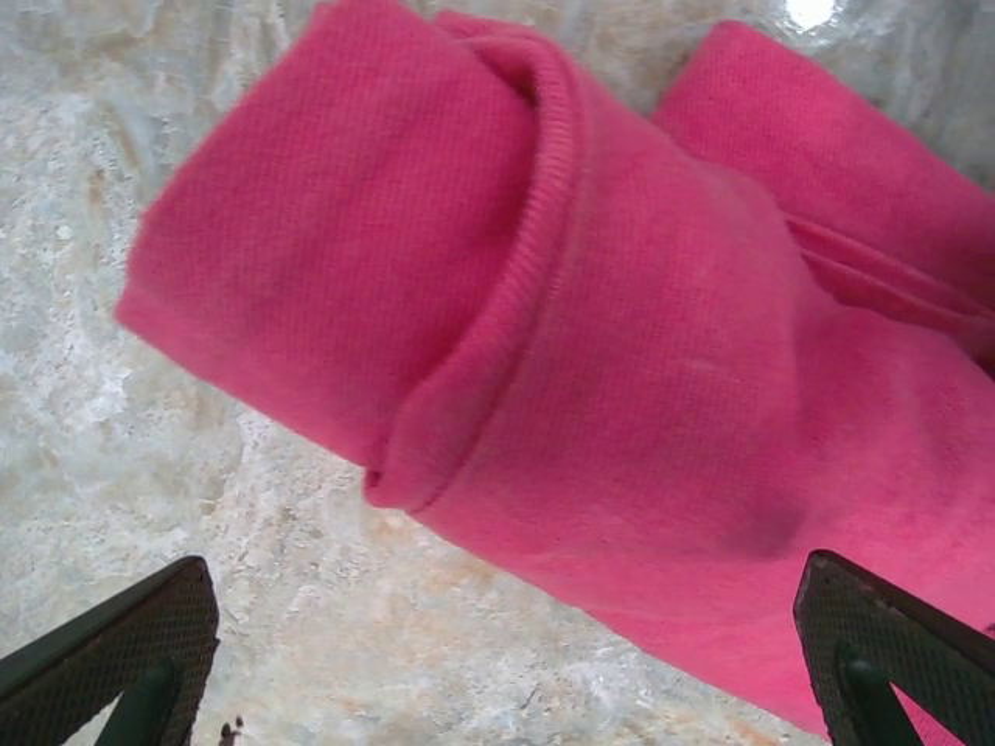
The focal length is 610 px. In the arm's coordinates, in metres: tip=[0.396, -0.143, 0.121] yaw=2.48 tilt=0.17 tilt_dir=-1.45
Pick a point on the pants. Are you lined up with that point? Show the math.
Pants: pixel (513, 297)
Where the gripper would land: (545, 360)
Gap right in the image ≈ -0.001 m
Gap up in the image ≈ 0.041 m
Image right, in the arm's axes = (cos(yaw), sin(yaw)) = (cos(2.48), sin(2.48)) = (-0.789, 0.614)
Image up, in the arm's axes = (-sin(yaw), cos(yaw)) = (-0.614, -0.789)
Move = gap right × image right + gap up × image up = -0.001 × (-0.789, 0.614) + 0.041 × (-0.614, -0.789) = (-0.024, -0.033) m
Target = tip + move = (0.396, -0.143) + (-0.024, -0.033) = (0.372, -0.176) m
Distance to move = √((-0.024)² + (-0.033)²) = 0.041 m
Lined up (within 0.02 m)? 0.041 ≥ 0.02, so no
